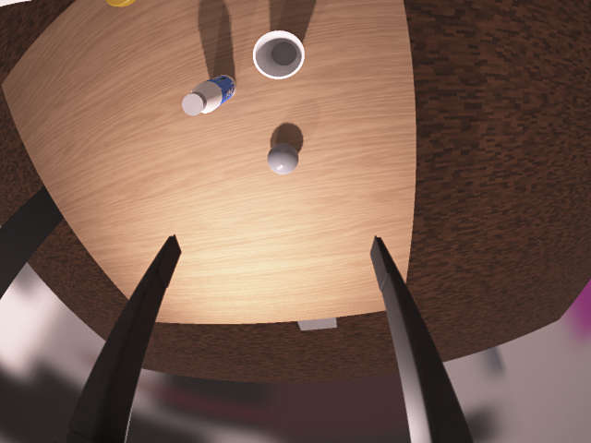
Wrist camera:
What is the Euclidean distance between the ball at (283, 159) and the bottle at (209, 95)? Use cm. About 16.8 cm
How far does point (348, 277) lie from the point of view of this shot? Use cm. About 68.9 cm
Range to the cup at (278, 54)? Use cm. About 36.4 cm
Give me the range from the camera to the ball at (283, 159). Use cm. About 42.9 cm
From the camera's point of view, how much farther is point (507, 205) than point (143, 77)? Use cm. About 120.2 cm
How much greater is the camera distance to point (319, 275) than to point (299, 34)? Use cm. About 34.3 cm
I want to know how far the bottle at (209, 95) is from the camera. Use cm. About 30.5 cm
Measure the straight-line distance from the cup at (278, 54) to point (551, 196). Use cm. About 253.6 cm
